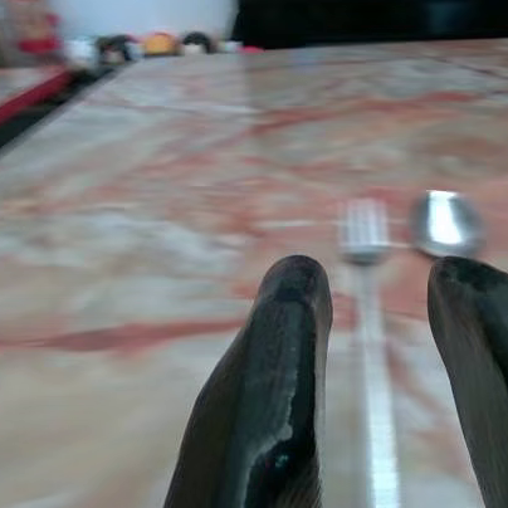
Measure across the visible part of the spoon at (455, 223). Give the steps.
True size ≈ 3.9 cm
Edge pixels: (411, 223), (480, 223)
Apparent size = 480 - 411 = 69 px
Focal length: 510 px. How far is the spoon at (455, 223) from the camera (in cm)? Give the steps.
Distance from the camera = focal length · true size / apparent size = 510 · 3.9 / 69 = 28.8 cm
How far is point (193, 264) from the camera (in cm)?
28.4
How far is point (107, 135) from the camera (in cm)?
49.6
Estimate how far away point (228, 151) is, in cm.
43.9
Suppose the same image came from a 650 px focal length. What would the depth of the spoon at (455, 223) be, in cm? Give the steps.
Distance from the camera = focal length · true size / apparent size = 650 · 3.9 / 69 = 36.7 cm
